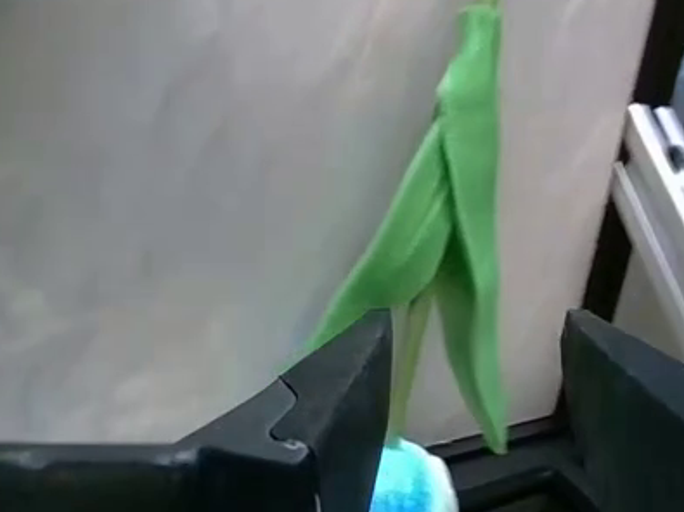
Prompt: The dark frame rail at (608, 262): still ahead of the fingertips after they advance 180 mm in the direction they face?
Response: No

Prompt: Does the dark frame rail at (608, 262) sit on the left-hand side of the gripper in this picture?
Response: No

